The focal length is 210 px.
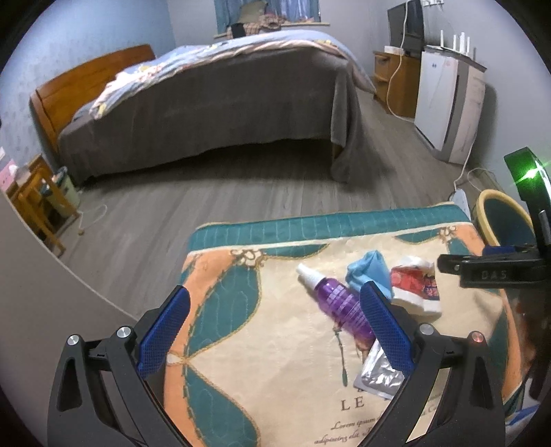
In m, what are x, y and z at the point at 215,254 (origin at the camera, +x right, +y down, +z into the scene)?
(-0.088, 0.040, 0.301)

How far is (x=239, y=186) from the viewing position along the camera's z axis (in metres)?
0.802

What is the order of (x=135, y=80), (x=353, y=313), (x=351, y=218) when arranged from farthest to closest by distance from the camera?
(x=135, y=80) → (x=351, y=218) → (x=353, y=313)

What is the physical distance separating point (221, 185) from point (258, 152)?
270 millimetres

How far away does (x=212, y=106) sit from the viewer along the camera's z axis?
2.234 feet

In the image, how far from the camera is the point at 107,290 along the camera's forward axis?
54.4 centimetres

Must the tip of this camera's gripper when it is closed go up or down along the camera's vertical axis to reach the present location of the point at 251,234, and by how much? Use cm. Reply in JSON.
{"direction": "up", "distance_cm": 2.4}

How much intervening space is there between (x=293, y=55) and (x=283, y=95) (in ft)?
0.501

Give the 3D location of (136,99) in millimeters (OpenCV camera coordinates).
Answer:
(-629, -576, 673)

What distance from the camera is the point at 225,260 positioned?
0.964 feet

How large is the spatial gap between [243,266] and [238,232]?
5.8cm

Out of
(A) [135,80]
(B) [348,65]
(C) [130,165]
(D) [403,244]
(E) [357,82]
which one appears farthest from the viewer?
(C) [130,165]

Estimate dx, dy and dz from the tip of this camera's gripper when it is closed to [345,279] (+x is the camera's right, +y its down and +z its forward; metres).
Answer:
(0.085, 0.029, 0.115)

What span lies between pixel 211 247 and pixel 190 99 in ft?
2.225

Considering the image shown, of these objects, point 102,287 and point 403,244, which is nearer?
point 403,244

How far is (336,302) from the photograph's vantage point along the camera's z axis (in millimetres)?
219

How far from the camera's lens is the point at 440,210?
298mm

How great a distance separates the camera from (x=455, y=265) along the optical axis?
0.137 metres

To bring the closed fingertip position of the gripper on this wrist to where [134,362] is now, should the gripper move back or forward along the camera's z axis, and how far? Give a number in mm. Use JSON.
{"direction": "back", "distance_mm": 80}

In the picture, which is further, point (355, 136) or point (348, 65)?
point (355, 136)

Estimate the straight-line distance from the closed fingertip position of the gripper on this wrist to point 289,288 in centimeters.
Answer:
14.1

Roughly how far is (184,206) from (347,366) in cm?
75.9

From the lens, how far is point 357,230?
0.301 metres

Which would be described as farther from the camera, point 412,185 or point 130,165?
point 130,165

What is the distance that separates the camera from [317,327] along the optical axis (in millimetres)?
227

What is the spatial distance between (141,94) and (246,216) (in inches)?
29.31

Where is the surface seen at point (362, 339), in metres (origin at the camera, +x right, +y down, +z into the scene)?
(0.099, 0.129, 0.205)
